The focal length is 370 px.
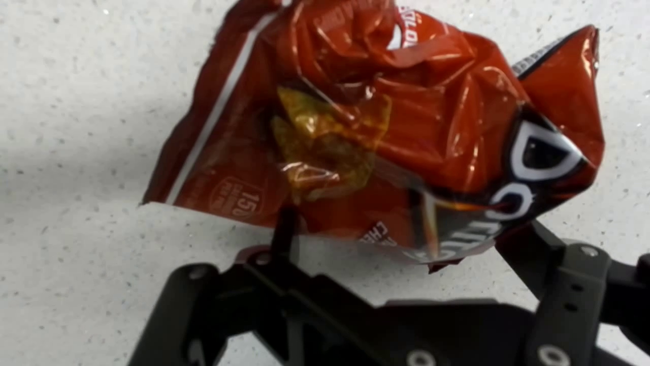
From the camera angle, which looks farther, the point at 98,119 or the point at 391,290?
the point at 391,290

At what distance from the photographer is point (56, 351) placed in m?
0.20

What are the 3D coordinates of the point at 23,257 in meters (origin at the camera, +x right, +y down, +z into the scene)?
(-0.145, 0.038, 0.177)

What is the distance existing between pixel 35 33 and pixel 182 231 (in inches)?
3.88

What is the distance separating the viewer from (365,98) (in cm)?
10.6

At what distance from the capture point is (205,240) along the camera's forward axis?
18.2cm

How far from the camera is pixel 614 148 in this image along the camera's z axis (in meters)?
0.18

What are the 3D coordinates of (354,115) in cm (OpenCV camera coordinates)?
(0.7, -1.8, 10.6)

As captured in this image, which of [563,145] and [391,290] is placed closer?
[563,145]

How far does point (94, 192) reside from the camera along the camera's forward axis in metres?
0.17

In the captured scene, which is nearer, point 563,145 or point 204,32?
point 563,145

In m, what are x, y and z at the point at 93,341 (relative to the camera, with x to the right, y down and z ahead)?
(-0.126, 0.087, 0.198)

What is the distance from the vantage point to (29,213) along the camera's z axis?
0.17 metres

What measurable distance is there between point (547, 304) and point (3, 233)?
0.715ft

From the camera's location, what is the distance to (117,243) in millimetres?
178

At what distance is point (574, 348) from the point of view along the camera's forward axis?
0.07 meters

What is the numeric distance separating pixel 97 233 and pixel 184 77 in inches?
3.41

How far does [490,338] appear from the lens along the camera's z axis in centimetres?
8.2

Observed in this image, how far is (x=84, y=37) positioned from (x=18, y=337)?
160 millimetres

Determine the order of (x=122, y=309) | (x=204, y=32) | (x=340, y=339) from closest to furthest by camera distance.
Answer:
(x=340, y=339) < (x=204, y=32) < (x=122, y=309)

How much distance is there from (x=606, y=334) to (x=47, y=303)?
31.5cm

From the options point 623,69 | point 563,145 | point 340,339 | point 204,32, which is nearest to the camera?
point 340,339
